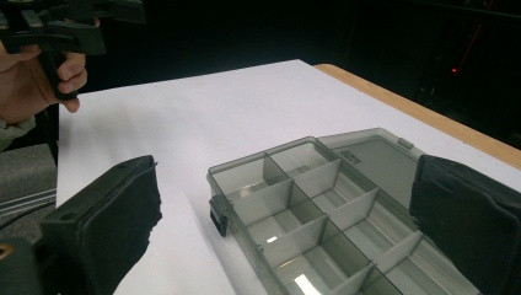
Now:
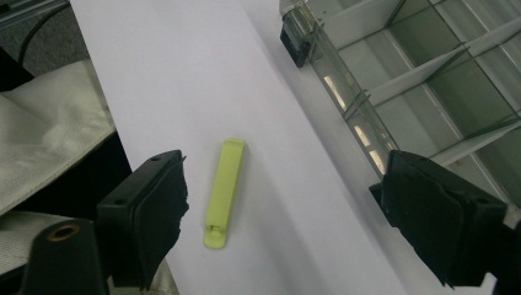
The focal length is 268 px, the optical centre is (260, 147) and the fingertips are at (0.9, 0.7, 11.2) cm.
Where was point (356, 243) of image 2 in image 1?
out of view
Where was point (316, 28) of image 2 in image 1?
[229, 206]
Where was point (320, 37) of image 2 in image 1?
[232, 212]
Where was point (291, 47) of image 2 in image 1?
[216, 221]
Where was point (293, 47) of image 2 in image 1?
[216, 221]
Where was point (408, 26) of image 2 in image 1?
[304, 208]
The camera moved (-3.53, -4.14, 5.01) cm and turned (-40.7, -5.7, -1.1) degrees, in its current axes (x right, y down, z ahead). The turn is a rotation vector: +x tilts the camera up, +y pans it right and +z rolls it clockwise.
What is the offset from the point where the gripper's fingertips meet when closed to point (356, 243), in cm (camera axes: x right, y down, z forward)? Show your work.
Same point in image 1: out of view, so can't triangulate
Depth by eye ≈ 16.1 cm
Right of the camera = (x - centre x) · depth / focal length = (356 - 260) · 16.1 / 268 = 5.8 cm
Down from the camera = (y - centre y) · depth / focal length = (243 - 147) · 16.1 / 268 = 5.8 cm
From the fingertips = (right, down, depth) - fingertips = (5.8, 5.8, 16.1) - (0.9, 0.7, 11.2) = (4.9, 5.1, 4.9) cm
Between the fingers? no
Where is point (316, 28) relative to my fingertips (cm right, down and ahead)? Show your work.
Same point in image 1: (229, 206)
Lens distortion: small
Without the rotation = (229, 206) rotated by (40.7, 5.7, 1.1) degrees = (256, 2)
Disparity in x = 256 - 316 = -60 px
Pixels from centre = 256 - 260 = -4 px
Depth = (focal length · move right - pixels from centre · move ahead) / disparity = (268 · (-3.53) - (-4) · 5.01) / (-60) = (-946.04 - (-20.04)) / (-60) = -926 / (-60) = 15.4 cm
Right of the camera = (x - centre x) · depth / focal length = (316 - 260) · 15.4 / 268 = 3.2 cm
Down from the camera = (y - centre y) · depth / focal length = (28 - 147) · 15.4 / 268 = -6.8 cm
From the fingertips = (right, down, depth) - fingertips = (3.2, -6.8, 15.4) - (0.9, 0.7, 11.2) = (2.3, -7.5, 4.2) cm
Between the fingers? no
